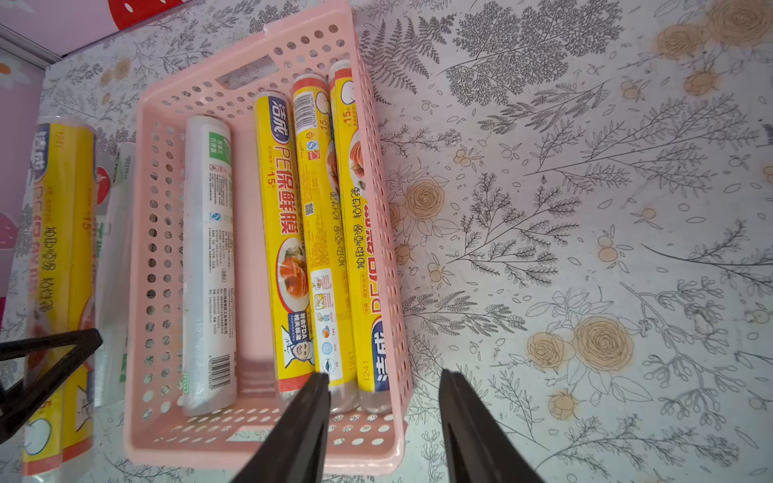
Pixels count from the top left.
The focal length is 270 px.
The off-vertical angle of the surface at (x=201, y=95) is 12 degrees.
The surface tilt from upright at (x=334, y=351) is 66 degrees.
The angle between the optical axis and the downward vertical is 18 degrees.
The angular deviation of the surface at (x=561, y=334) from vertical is 90 degrees.
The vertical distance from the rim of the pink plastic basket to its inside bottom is 8.4cm.
